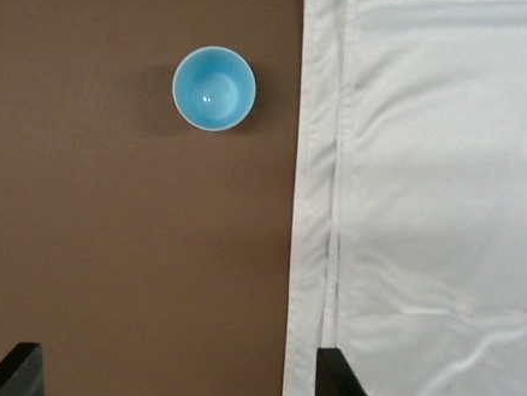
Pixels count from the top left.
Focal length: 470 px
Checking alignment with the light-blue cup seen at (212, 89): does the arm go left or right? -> right
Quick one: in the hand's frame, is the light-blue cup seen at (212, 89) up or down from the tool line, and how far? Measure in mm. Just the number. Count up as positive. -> 143
